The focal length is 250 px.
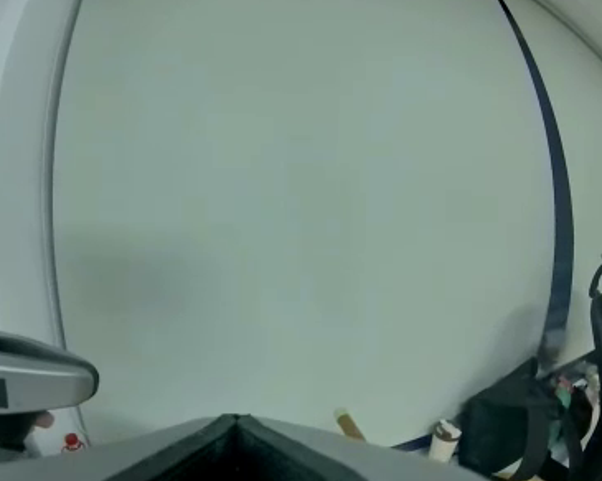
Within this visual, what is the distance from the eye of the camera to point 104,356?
0.434 meters

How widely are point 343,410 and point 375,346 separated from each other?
22.6 cm

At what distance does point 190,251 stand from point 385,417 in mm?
732

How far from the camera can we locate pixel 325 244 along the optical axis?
2.007 ft

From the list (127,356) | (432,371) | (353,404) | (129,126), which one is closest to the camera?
(127,356)

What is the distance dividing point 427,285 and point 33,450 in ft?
3.580

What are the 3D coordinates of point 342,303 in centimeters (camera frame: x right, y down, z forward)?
(10.6, 15.5, 61.3)

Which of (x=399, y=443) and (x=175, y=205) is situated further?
(x=399, y=443)

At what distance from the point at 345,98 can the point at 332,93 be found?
0.037 meters

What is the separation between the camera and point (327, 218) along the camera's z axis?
618mm

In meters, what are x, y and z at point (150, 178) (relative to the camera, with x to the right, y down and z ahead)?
(-0.344, -0.162, 0.521)

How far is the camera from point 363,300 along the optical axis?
0.629m

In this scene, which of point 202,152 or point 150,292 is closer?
point 150,292

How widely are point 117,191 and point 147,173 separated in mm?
86

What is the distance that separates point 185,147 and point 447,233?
0.734m

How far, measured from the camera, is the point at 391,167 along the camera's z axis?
67.2cm

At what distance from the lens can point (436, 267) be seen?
0.694m

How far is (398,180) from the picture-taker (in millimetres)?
674

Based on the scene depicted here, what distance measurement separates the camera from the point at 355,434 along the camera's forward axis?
372 millimetres

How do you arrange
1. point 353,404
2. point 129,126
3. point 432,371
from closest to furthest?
point 129,126, point 353,404, point 432,371

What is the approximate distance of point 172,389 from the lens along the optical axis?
47.5 cm

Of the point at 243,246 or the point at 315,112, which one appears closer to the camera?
the point at 243,246

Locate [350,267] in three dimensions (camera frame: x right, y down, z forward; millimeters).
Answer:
(123, 65, 625)
